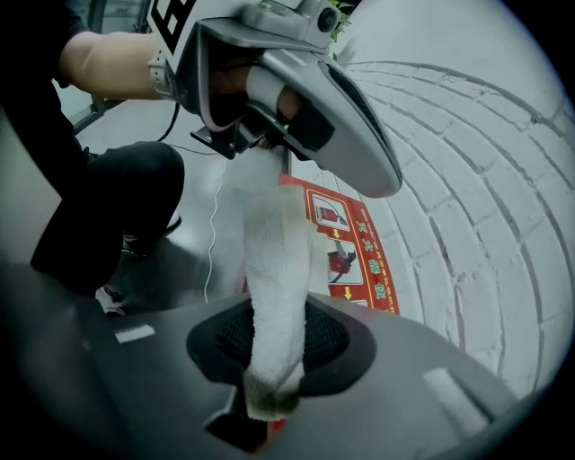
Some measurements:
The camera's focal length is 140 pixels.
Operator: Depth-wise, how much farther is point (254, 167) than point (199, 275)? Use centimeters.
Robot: Roughly 56.5 centimetres
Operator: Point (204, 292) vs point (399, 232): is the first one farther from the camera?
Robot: Yes
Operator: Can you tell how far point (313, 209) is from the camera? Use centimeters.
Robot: Roughly 19.7 centimetres
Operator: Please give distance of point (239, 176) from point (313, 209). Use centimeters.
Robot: Roughly 101.7 centimetres
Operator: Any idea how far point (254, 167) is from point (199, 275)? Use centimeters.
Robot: Roughly 98.0 centimetres
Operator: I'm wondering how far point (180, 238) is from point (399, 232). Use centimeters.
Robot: Roughly 92.8 centimetres
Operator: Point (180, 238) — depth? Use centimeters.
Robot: Roughly 64.5 centimetres
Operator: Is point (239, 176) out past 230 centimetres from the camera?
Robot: No
